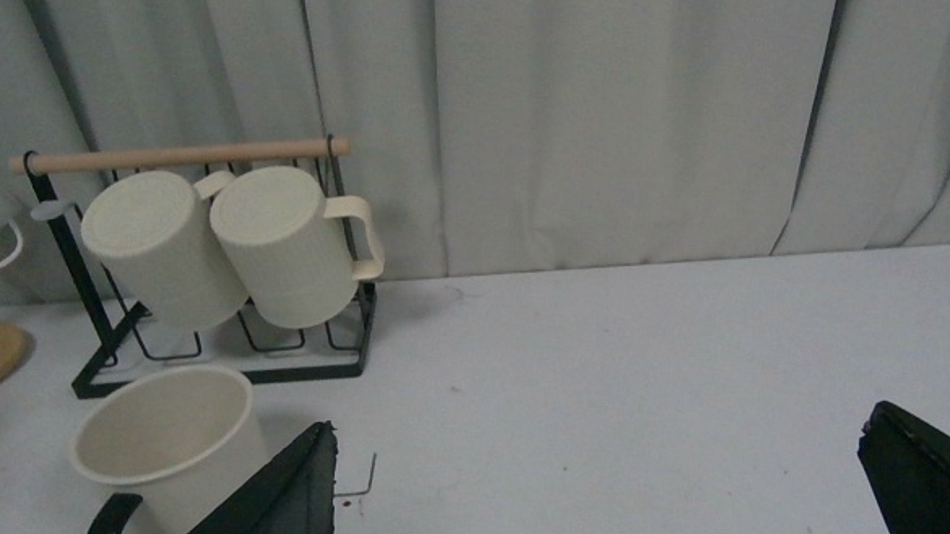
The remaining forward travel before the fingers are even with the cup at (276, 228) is 30.5 cm.
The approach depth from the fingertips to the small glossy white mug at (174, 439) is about 22.5 cm.
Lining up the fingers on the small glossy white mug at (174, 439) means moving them 22.8 cm to the left and 22.1 cm down.
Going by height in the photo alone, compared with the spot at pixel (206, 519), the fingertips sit higher.
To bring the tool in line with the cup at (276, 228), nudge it left.
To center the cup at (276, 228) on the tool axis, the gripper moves 16.8 cm to the left and 11.1 cm down.
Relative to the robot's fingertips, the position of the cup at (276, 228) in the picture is higher.
